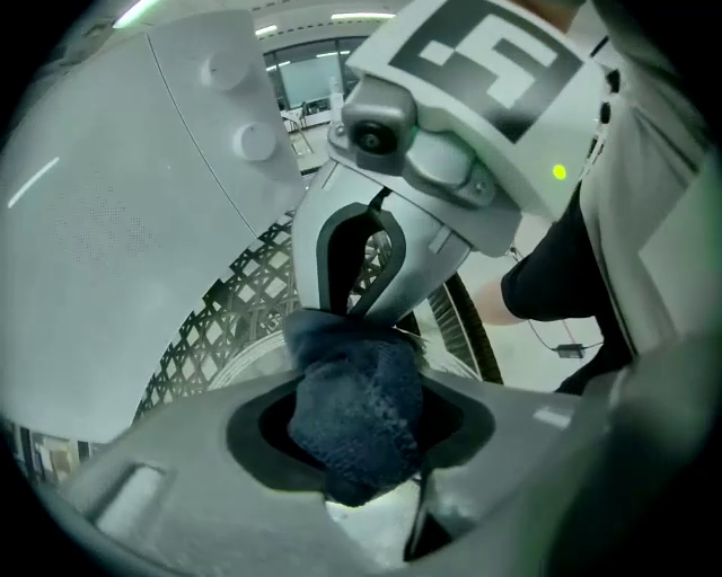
(1) How far does the camera sit from the spot at 271,236, in centimeters? Reply in plain English.
Solution: That's 23.2 cm.
(2) Which one is more distant from the lens: the spot at 283,250 or the spot at 274,298? Reply in plain English.
Solution: The more distant is the spot at 283,250.
(3) Depth comparison between the spot at 256,228 and the spot at 504,342: which is farther? Reply in plain English.
Solution: The spot at 504,342 lies farther out.
(4) Let me know the depth of the spot at 457,351. In centimeters, please. Reply in plain English.
Solution: Approximately 12.7 cm.
